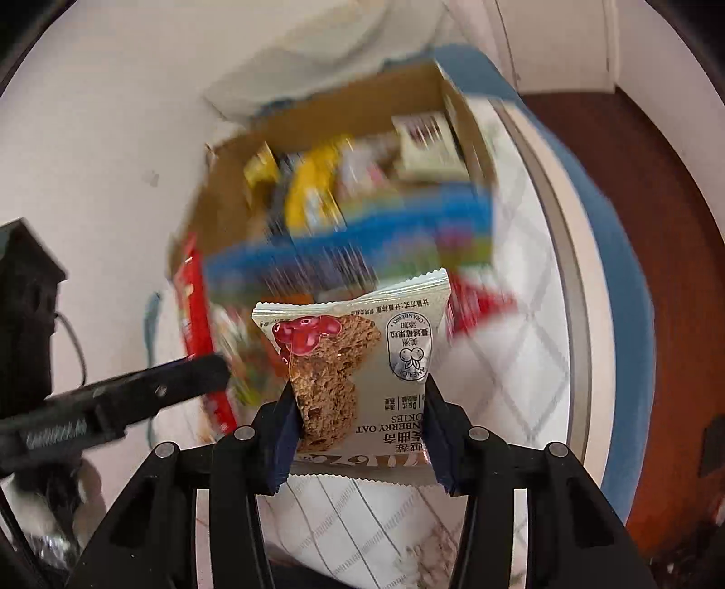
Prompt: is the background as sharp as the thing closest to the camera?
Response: no, the background is noticeably blurrier.

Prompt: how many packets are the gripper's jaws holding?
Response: just one.

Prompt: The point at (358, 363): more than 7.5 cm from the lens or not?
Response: Yes.

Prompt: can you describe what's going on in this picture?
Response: a black gripper is holding a small cream snack packet with a cookie and red berries printed on it. behind it, an open cardboard box with more colourful packets sits on a white patterned surface with a blue edge. there's a pale wall on the left and a reddish-brown floor on the right.

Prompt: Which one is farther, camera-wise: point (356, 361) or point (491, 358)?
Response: That would be point (491, 358).

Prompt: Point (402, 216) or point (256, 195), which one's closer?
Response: Point (402, 216), it seems.

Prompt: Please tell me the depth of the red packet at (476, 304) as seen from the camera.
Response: The camera is 22.5 cm from the red packet at (476, 304).

